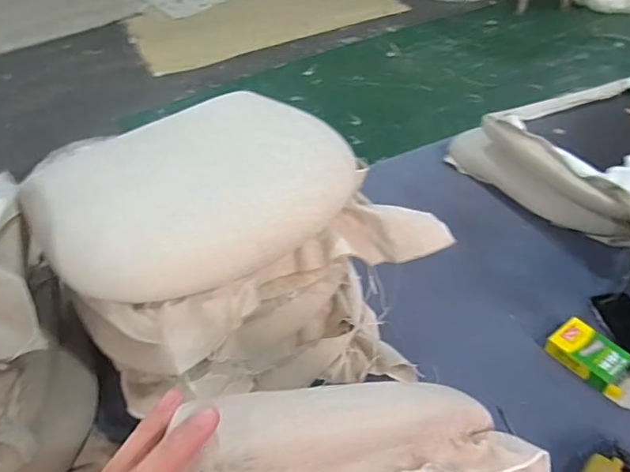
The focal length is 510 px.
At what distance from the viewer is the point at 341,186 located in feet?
2.201

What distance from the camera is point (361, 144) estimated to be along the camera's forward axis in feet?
9.008

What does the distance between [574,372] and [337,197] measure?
20.78 inches

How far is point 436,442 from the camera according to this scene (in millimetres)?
435

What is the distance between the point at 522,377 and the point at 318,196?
50.7cm

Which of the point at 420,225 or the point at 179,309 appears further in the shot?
the point at 420,225

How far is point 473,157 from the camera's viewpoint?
1248 millimetres

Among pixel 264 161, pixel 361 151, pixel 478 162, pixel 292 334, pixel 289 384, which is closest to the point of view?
pixel 264 161

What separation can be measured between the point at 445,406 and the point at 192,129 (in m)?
0.562

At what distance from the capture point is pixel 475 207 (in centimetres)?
117.3

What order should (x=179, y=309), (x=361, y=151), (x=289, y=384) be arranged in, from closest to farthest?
1. (x=179, y=309)
2. (x=289, y=384)
3. (x=361, y=151)

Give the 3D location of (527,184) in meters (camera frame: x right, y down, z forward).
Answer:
(0.484, -0.118, 1.158)

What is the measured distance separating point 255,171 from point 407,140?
6.944 ft

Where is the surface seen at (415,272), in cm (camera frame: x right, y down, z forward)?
(19.8, 7.3, 100.2)

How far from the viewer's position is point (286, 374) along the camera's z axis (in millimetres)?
849

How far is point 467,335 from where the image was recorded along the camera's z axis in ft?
3.047

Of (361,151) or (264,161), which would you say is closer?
(264,161)

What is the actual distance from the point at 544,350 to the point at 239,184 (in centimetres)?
61.4

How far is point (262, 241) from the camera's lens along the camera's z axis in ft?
1.937

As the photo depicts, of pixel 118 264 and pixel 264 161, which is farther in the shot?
pixel 264 161

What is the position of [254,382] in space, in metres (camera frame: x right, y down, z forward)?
(-0.089, 0.213, 0.735)

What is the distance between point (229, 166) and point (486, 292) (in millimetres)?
582

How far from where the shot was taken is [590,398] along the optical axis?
81.9cm
